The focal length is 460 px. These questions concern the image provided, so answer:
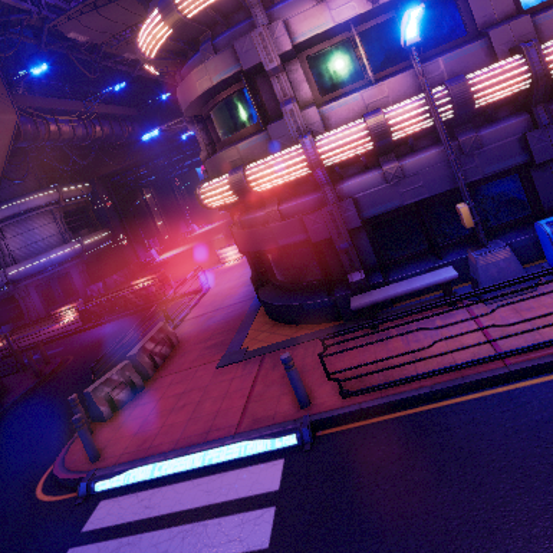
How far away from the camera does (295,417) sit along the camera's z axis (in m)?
9.16

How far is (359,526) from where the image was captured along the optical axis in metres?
6.60

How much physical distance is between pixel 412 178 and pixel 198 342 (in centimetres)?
853

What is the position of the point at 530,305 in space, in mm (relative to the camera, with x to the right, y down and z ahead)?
(5021, 472, 9733)

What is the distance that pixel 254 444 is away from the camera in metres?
8.93

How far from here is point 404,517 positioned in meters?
6.47

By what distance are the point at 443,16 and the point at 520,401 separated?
873 cm

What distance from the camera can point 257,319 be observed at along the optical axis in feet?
50.4

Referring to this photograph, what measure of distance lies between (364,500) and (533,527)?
206cm

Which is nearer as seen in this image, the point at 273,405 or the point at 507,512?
the point at 507,512

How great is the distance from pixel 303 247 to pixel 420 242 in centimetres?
307

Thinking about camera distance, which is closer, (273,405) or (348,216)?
(273,405)

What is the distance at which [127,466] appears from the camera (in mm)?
9796

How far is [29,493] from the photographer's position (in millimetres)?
10713

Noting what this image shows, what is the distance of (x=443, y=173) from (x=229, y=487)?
821 cm

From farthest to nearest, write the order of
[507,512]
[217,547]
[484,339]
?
1. [484,339]
2. [217,547]
3. [507,512]

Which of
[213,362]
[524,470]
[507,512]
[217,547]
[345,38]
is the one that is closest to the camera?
[507,512]

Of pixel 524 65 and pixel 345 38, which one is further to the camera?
pixel 345 38

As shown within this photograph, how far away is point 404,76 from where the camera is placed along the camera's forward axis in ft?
34.7

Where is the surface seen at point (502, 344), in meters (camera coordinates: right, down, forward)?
(4.01, 1.11, 8.85)

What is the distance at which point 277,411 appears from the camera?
31.4 ft

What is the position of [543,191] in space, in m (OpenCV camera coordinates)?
(6.41, -2.13, 11.37)

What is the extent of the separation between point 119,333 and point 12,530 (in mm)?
12580
